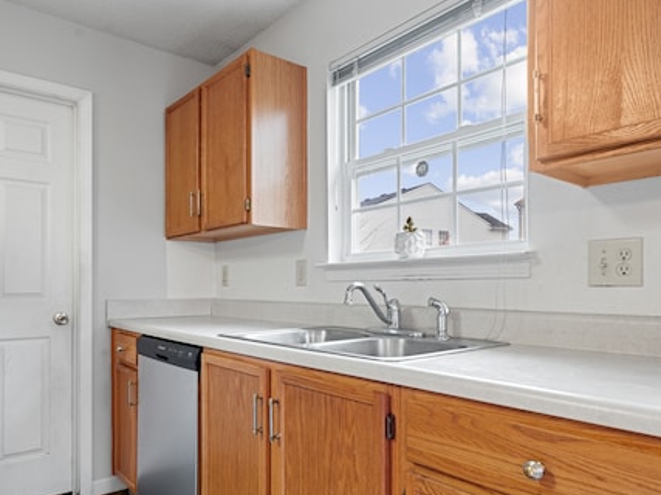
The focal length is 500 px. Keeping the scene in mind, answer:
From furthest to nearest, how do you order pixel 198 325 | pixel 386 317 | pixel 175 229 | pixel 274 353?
1. pixel 175 229
2. pixel 198 325
3. pixel 386 317
4. pixel 274 353

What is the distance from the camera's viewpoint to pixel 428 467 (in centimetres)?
106

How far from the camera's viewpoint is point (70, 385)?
2.58m

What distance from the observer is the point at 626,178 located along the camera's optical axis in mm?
1372

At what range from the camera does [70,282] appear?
262 centimetres

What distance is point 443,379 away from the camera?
103cm

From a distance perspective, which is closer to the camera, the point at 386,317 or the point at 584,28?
the point at 584,28

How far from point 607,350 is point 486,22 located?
1.20 m

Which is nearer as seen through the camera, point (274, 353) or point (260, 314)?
point (274, 353)

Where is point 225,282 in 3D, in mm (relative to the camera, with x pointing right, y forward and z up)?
(-643, 2999, -215)

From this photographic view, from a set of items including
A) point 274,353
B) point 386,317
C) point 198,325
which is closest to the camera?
point 274,353

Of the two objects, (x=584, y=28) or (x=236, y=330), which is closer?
(x=584, y=28)

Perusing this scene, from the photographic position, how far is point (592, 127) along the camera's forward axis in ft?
3.85

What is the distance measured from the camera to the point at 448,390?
3.36ft

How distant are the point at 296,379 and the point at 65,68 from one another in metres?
2.25

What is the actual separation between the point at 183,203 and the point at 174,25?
954 millimetres

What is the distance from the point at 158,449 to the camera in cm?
207

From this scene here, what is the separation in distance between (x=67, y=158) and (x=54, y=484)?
1732 millimetres

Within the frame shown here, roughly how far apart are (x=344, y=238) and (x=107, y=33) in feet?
5.93

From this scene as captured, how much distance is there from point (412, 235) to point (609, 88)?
2.91 feet

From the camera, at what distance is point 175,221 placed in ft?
9.34

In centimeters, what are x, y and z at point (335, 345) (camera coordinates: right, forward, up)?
(1, 175, -35)

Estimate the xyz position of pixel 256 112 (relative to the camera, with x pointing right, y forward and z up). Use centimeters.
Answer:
(-34, 228, 61)
